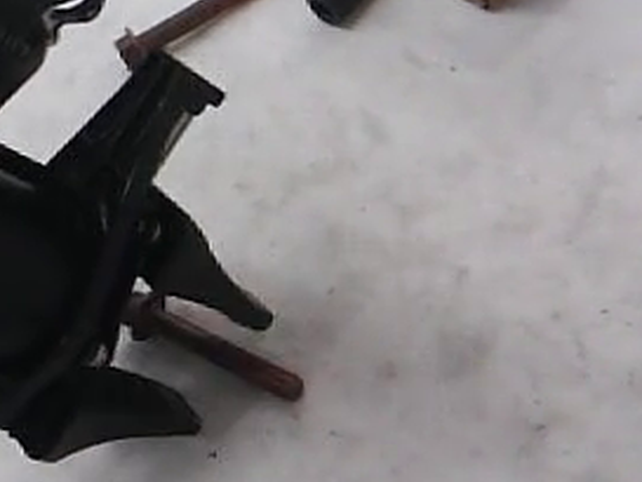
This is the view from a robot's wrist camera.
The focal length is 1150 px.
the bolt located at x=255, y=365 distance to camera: 40.6 cm
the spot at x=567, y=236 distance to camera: 40.7 cm
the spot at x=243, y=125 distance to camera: 46.9 cm
